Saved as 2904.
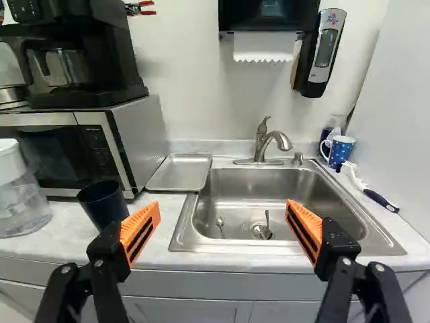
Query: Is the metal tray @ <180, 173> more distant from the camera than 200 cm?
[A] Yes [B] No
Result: B
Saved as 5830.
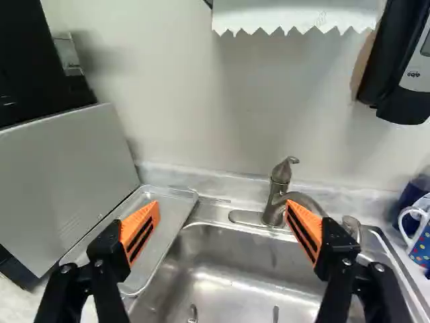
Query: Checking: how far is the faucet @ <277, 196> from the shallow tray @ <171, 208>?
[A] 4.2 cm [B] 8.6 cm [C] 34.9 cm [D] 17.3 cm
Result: C
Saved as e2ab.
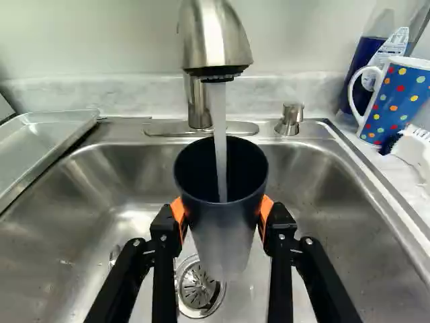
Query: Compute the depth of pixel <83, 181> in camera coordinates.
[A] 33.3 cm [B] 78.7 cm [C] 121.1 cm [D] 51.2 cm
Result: A
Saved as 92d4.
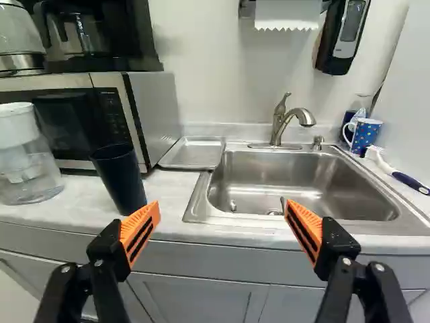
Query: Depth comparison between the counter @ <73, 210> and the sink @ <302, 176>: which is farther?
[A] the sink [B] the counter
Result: A
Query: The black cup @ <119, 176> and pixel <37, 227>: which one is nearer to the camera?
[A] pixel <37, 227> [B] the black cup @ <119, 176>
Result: B
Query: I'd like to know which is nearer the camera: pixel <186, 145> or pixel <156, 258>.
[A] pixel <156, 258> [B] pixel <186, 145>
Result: A
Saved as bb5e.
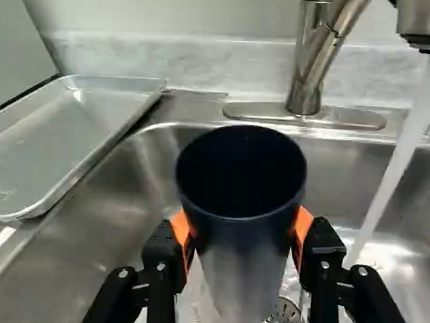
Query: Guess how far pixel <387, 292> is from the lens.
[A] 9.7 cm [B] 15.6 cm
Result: A
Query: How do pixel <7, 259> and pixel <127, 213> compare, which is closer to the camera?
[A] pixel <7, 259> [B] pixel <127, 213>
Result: A
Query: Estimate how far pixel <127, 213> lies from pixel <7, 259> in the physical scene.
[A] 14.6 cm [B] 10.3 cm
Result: A
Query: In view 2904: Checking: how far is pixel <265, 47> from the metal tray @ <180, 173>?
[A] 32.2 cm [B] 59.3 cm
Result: B
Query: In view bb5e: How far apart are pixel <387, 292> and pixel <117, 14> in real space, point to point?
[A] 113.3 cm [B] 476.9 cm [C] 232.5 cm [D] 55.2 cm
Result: D
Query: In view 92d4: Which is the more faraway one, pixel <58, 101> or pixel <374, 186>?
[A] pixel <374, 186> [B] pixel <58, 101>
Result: A
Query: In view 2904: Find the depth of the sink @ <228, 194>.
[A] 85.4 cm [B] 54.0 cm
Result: A
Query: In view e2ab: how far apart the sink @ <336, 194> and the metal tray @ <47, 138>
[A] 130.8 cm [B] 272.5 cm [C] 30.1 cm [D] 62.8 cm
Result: D
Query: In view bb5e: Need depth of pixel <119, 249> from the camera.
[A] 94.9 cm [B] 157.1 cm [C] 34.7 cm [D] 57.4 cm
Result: C
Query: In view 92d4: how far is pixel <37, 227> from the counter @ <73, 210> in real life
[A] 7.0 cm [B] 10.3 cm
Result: B
